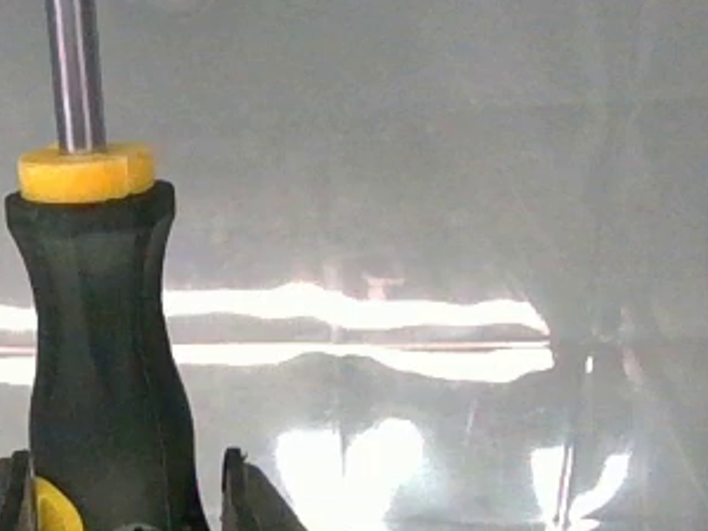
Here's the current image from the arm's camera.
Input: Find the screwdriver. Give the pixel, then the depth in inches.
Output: (107,390), 4.7 in
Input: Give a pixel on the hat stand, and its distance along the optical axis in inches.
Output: I don't see the hat stand anywhere in the frame.
